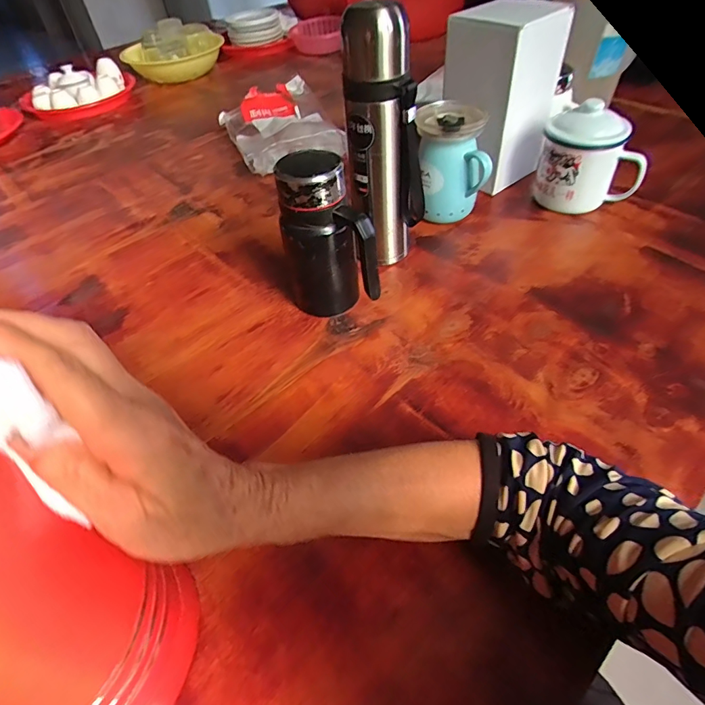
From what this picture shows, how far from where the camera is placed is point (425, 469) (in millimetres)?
260

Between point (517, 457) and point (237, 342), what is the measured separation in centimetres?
30.8

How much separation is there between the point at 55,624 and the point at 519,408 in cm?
34.8

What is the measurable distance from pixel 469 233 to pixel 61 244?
546 millimetres

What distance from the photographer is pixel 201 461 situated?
0.651 ft

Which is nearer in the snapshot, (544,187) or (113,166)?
(544,187)

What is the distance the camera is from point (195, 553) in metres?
0.20

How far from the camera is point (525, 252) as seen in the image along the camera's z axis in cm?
55.3

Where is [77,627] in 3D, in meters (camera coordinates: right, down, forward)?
(-0.129, 0.129, 0.213)

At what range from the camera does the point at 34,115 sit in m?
1.02

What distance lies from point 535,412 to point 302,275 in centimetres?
25.6

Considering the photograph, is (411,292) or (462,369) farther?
(411,292)

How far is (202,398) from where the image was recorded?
16.94 inches

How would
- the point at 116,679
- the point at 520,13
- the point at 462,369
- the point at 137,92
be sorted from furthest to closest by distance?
1. the point at 137,92
2. the point at 520,13
3. the point at 462,369
4. the point at 116,679

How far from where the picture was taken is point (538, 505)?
0.860ft

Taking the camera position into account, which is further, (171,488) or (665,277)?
(665,277)

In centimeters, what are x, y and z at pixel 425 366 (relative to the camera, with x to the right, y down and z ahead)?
(7.0, 1.3, 43.7)

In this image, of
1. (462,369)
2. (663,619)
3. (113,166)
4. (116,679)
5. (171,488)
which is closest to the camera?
(171,488)

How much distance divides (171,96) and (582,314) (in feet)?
3.30

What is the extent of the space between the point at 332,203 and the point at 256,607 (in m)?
0.33

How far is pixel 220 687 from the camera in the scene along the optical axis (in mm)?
280

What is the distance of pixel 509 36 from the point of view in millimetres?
494

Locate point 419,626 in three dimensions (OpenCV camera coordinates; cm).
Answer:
(4.4, 17.9, 29.6)
